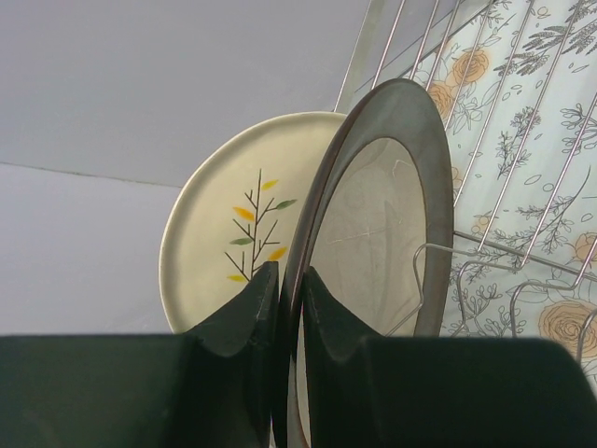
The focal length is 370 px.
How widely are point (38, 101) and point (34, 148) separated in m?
0.058

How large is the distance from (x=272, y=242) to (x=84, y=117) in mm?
203

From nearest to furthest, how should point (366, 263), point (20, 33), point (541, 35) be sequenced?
point (366, 263), point (20, 33), point (541, 35)

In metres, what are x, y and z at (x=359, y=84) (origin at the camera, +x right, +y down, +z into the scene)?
(0.068, -0.143, 0.364)

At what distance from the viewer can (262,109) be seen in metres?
0.373

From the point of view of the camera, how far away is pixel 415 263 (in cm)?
24.0

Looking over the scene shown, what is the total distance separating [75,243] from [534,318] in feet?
1.258

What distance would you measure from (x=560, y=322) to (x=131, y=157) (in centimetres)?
39.7

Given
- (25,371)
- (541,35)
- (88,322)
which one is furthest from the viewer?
(88,322)

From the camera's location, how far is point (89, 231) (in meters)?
0.348

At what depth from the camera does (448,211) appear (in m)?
0.258

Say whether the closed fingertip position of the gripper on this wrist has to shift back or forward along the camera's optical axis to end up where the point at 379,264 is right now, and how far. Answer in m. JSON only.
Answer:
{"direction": "forward", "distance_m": 0.058}

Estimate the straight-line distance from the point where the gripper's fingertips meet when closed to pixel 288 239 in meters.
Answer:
0.107

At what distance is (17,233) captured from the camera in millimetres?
304

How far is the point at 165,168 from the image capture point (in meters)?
0.410

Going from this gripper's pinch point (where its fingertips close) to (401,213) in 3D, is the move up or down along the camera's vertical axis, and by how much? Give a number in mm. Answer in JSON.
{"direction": "up", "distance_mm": 26}

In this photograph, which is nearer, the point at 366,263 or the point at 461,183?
the point at 366,263

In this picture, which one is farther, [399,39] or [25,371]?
[399,39]

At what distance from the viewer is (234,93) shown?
34.1 centimetres

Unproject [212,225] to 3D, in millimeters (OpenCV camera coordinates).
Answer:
(-51, -1, 237)

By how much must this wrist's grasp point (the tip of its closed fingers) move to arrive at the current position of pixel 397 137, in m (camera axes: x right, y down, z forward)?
(0.058, -0.065, 0.044)

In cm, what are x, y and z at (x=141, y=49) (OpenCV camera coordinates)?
(-11.3, -13.3, 27.2)

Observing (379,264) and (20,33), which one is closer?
(379,264)

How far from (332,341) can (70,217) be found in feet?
1.136

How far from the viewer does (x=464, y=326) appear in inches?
11.25

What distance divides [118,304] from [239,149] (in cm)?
20.3

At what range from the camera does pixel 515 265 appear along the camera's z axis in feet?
0.885
